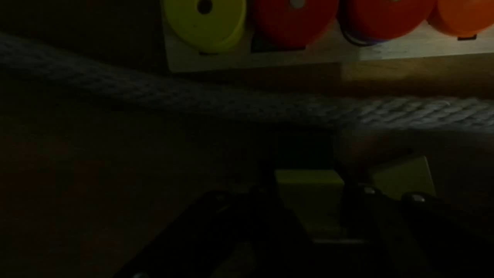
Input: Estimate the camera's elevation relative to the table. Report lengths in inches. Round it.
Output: 7
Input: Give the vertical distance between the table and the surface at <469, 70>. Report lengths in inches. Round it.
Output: 0
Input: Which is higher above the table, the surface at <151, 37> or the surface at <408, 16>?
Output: surface at <408, 16>
